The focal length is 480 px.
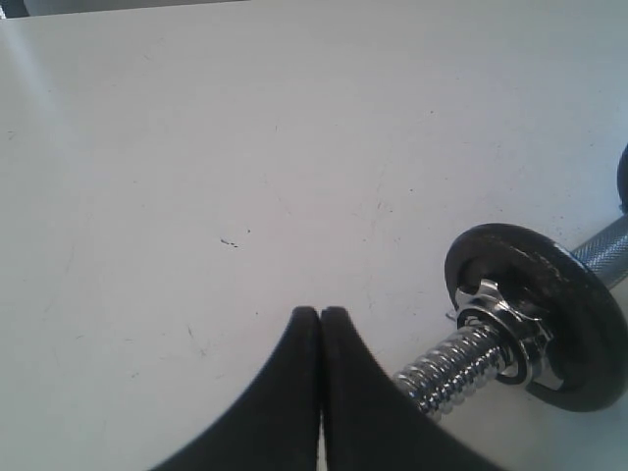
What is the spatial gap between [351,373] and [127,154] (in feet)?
1.18

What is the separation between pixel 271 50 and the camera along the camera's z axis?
1.800 ft

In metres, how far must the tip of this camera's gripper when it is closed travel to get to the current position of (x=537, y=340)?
0.12

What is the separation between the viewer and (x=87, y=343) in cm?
26.1

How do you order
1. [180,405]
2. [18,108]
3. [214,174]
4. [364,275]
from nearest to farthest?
[180,405] → [364,275] → [214,174] → [18,108]

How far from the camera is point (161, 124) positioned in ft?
1.43

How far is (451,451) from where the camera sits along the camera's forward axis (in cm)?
6.3

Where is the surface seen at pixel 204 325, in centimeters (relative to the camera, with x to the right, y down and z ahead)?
(-5.9, 6.2, 26.7)

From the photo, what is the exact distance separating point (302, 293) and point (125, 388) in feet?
0.34

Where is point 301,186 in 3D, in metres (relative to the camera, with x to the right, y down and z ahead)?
(-0.008, -0.020, 0.358)

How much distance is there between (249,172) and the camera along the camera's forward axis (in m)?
0.37

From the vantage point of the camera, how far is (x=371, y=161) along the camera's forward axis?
378 millimetres

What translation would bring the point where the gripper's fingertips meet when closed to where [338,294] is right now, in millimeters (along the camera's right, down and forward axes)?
(13, 15, 159)

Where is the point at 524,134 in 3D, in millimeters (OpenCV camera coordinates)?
(175, -65, 400)

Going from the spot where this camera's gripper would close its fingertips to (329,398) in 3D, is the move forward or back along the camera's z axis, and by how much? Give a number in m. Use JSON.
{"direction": "back", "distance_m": 0.035}

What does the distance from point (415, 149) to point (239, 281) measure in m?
0.19

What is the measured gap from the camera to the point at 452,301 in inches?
9.70

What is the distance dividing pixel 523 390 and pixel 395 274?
90mm

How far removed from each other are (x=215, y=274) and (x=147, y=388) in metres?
0.08

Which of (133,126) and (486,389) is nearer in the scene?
(486,389)

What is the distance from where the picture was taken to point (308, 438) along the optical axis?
6.9cm

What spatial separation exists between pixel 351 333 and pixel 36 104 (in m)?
0.48

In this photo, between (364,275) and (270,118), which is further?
(270,118)

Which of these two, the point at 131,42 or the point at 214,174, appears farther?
the point at 131,42

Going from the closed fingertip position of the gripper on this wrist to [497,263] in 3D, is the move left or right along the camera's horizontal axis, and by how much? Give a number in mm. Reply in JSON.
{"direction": "right", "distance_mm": 78}

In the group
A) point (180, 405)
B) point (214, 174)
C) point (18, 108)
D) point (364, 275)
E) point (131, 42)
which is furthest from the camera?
point (131, 42)

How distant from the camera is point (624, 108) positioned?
0.43 meters
